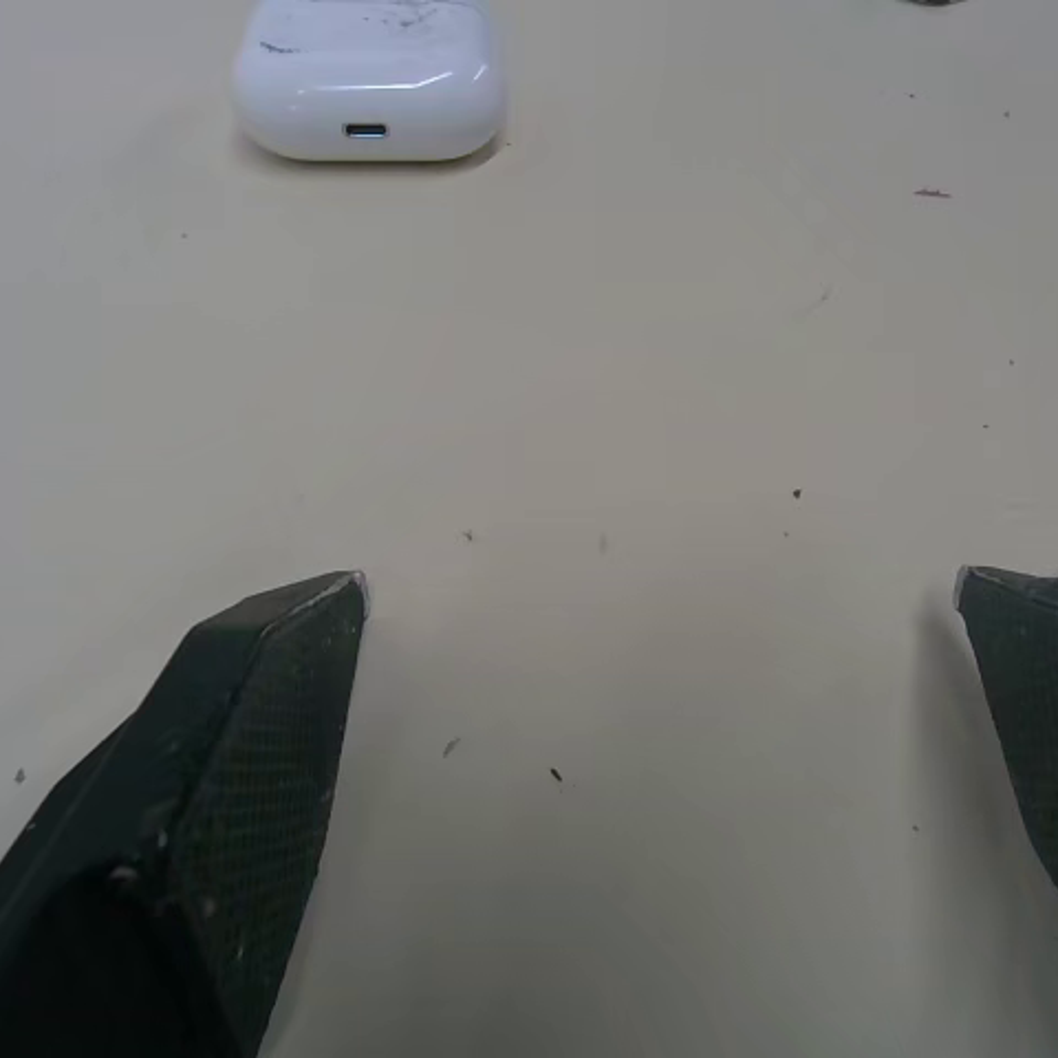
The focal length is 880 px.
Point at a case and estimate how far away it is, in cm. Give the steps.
Location: (369, 82)
Opposite edges: (234, 81), (501, 81)
Apparent span = 501 - 234 = 267 px
True span ≈ 4.8 cm
Distance from the camera = focal length · true span / apparent span = 880 · 4.8 / 267 = 15.8 cm
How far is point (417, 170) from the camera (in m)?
0.170
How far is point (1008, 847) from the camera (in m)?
0.096
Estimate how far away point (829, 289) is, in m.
0.151
